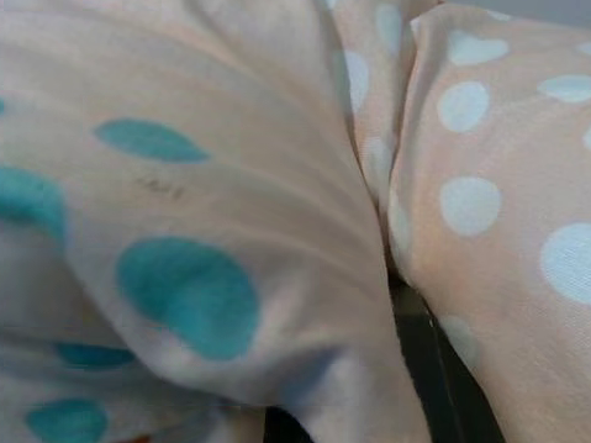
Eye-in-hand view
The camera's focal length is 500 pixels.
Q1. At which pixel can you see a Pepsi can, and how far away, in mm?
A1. not visible

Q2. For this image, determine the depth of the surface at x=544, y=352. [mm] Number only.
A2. 70

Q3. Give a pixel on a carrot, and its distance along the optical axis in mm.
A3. no carrot in view

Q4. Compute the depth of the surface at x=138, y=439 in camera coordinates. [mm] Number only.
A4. 90

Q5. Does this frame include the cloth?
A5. yes

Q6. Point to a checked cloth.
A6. no checked cloth visible

